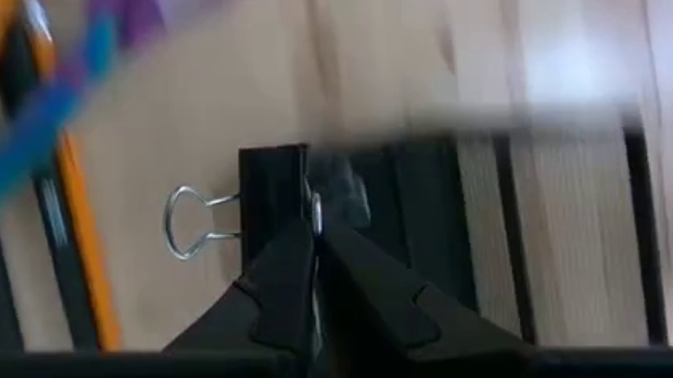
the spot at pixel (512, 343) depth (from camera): 0.066 m
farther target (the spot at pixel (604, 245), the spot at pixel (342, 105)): the spot at pixel (604, 245)
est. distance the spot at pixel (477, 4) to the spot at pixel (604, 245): 0.162 m
